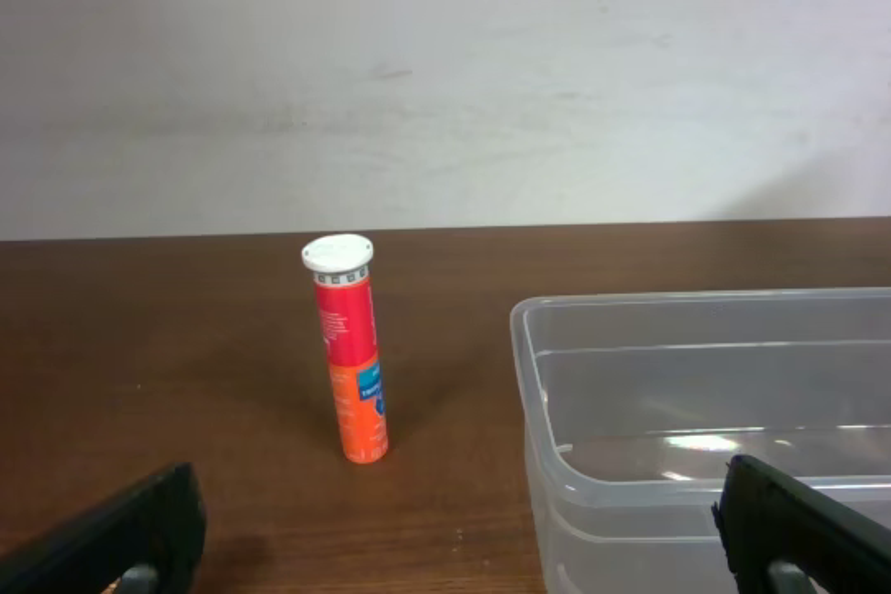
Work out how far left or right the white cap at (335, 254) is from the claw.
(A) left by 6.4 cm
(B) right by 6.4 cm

(A) left by 6.4 cm

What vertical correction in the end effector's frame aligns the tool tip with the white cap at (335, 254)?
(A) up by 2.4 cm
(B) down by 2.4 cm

(B) down by 2.4 cm

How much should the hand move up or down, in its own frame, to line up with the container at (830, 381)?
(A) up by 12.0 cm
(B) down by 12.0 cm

(B) down by 12.0 cm

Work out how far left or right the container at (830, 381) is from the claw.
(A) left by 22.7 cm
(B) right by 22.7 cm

(B) right by 22.7 cm

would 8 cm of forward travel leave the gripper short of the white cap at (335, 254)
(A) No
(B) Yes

(B) Yes

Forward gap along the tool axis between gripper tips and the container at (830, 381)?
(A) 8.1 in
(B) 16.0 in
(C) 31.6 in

(A) 8.1 in

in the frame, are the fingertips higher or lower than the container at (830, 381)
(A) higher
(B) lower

(B) lower

